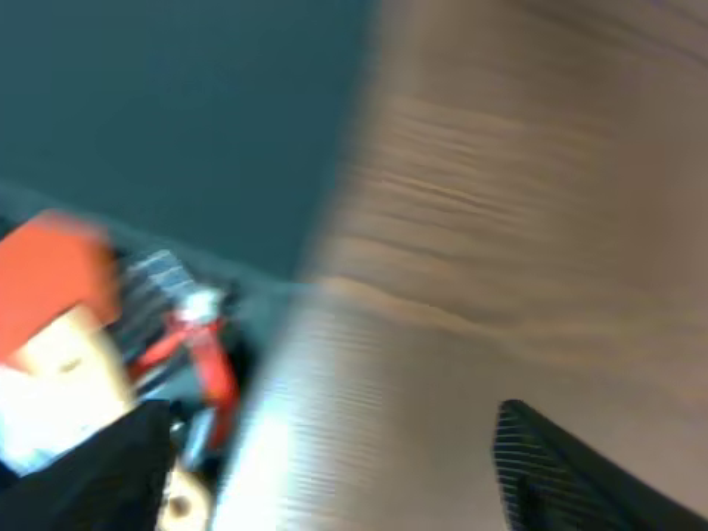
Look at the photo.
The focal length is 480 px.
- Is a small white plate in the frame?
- no
- Point to the pliers.
- <201, 354>
